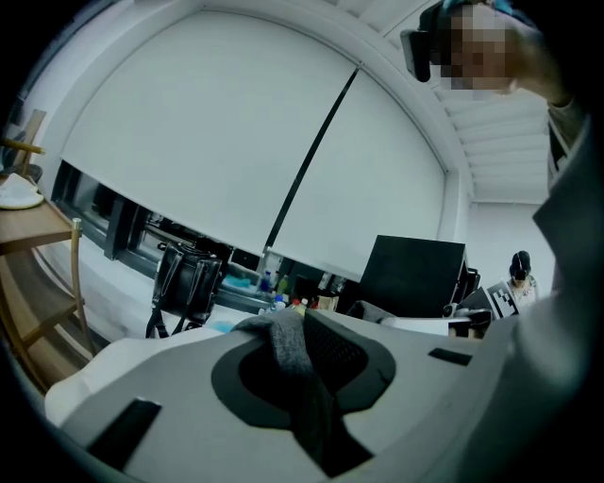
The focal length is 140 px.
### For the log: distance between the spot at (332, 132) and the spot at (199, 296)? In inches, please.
42.1 in

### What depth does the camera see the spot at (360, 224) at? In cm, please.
83.8 cm

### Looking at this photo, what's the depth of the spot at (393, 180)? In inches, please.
36.2 in

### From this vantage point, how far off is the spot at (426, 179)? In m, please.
1.126 m

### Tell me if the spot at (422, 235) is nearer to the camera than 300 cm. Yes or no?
yes

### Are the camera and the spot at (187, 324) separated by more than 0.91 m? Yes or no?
no

